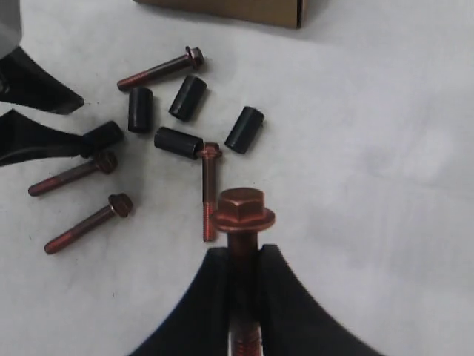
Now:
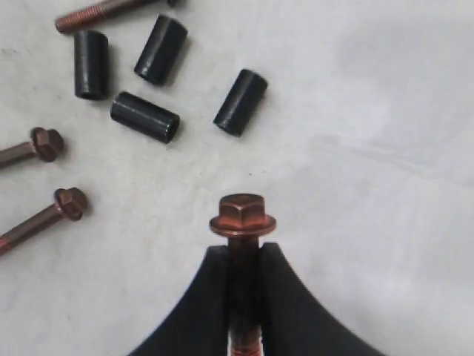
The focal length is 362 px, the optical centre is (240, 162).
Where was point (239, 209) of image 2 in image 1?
moved
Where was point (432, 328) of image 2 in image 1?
[431, 343]
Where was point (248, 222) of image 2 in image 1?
moved
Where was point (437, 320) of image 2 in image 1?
[436, 335]
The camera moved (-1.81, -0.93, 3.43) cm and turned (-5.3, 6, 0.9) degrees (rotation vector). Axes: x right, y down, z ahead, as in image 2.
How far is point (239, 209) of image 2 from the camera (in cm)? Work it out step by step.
Same point in image 1: it moved, so can't triangulate
Estimated depth ≈ 10.1 cm
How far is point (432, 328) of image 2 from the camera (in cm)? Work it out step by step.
Same point in image 1: (431, 343)
Lens distortion: small
With the camera's turn undone = (431, 343) rotated by (5.3, -6, -0.9) degrees = (381, 293)
Shift in x = 381 - 432 = -51 px
Pixels from centre = 381 - 240 = 141 px
Depth = (focal length · move right - pixels from centre · move ahead) / shift = (362 · (-1.81) - 141 · 3.43) / (-51) = (-655.22 - 483.63) / (-51) = -1138.85 / (-51) = 22.3 cm
